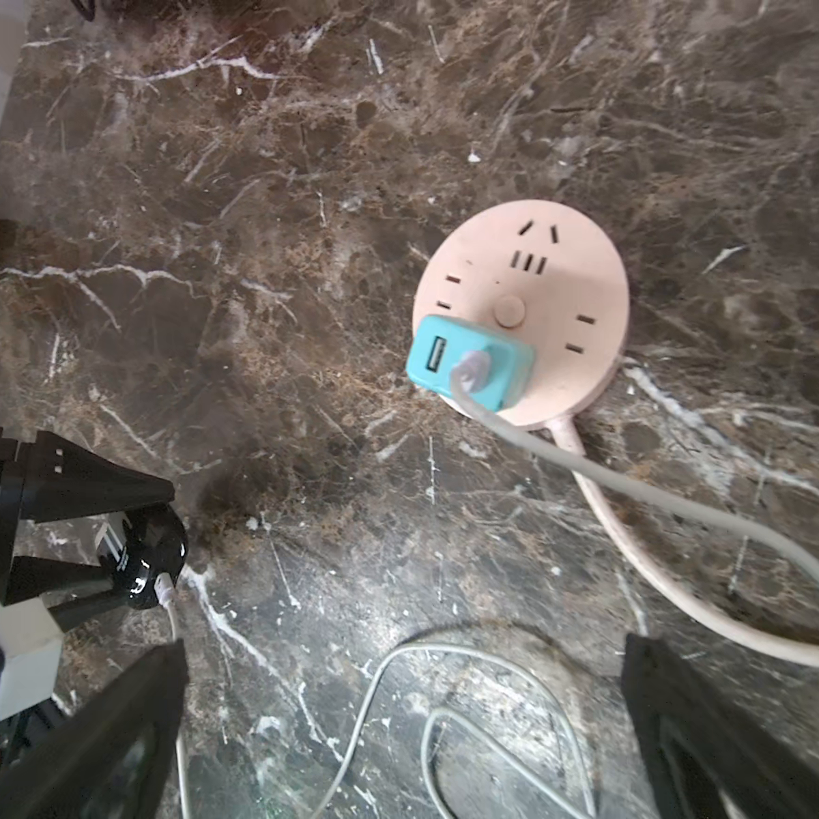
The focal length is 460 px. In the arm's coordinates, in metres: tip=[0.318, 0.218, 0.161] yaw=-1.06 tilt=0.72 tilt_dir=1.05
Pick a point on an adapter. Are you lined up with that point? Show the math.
Adapter: at (503, 362)
Where the gripper would land if it went straight down: (531, 558)
Error right in the image ≈ 0.006 m (measured in the arm's xy plane; from this camera angle, the point appears left of the landing spot)
Error up in the image ≈ 0.074 m
Image right, in the arm's axes = (cos(yaw), sin(yaw)) = (cos(-1.06), sin(-1.06)) = (0.489, -0.872)
Image up, in the arm's axes = (-sin(yaw), cos(yaw)) = (0.872, 0.489)
Move = error right · image right + error up · image up = 0.006 · (0.489, -0.872) + 0.074 · (0.872, 0.489) = (0.067, 0.031) m
Goal = tip + move = (0.318, 0.218) + (0.067, 0.031) = (0.385, 0.249) m
Distance to move = √(0.067² + 0.031²) = 0.074 m
Lined up (within 0.02 m)? 0.074 ≥ 0.02, so no
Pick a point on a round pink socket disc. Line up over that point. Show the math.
Round pink socket disc: at (553, 284)
Where the gripper would land if it went straight down: (531, 558)
Error right in the image ≈ 0.019 m
Error up in the image ≈ 0.118 m
Image right, in the arm's axes = (cos(yaw), sin(yaw)) = (cos(-1.06), sin(-1.06)) = (0.489, -0.872)
Image up, in the arm's axes = (-sin(yaw), cos(yaw)) = (0.872, 0.489)
Move = error right · image right + error up · image up = 0.019 · (0.489, -0.872) + 0.118 · (0.872, 0.489) = (0.112, 0.041) m
Goal = tip + move = (0.318, 0.218) + (0.112, 0.041) = (0.430, 0.259) m
Distance to move = √(0.112² + 0.041²) = 0.119 m
Lined up already (within 0.02 m)? 0.119 ≥ 0.02, so no
